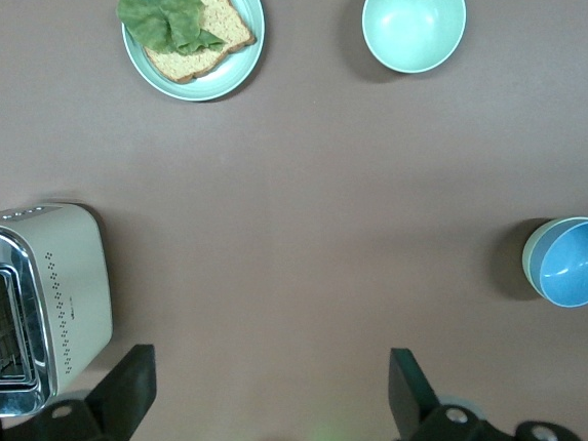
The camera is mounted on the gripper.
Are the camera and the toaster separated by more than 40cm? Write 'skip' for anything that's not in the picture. yes
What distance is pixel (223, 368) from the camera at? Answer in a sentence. The camera is 68.1cm from pixel (223, 368).
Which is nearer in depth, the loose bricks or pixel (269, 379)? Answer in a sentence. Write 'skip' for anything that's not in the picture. skip
